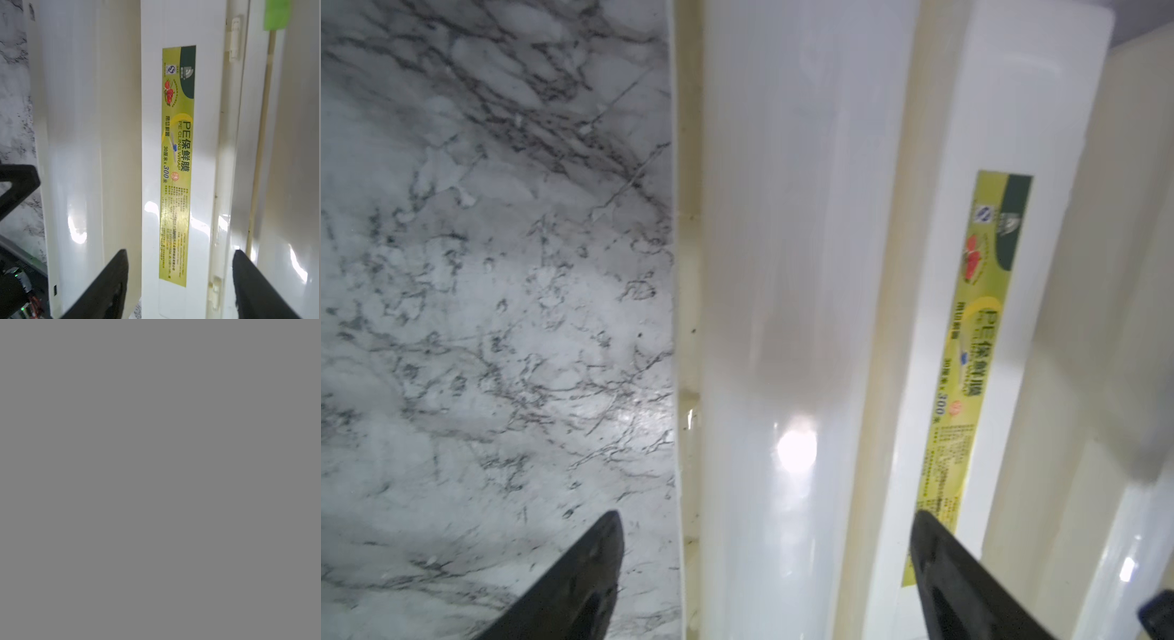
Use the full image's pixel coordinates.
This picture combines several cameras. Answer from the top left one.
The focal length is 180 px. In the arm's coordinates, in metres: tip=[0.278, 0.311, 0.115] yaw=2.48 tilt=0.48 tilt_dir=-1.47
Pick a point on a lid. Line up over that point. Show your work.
Lid: pixel (178, 158)
Where the gripper would land: (201, 230)
Error right in the picture ≈ -0.015 m
Error up in the picture ≈ 0.048 m
Picture right, in the arm's axes = (cos(yaw), sin(yaw)) = (cos(2.48), sin(2.48)) = (-0.789, 0.614)
Picture up, in the arm's axes = (-sin(yaw), cos(yaw)) = (-0.614, -0.789)
Move = error right · picture right + error up · picture up = -0.015 · (-0.789, 0.614) + 0.048 · (-0.614, -0.789) = (-0.018, -0.047) m
Target = tip + move = (0.278, 0.311) + (-0.018, -0.047) = (0.260, 0.264) m
Distance to move = √((-0.018)² + (-0.047)²) = 0.050 m
Lined up already (within 0.02 m)? 0.050 ≥ 0.02, so no
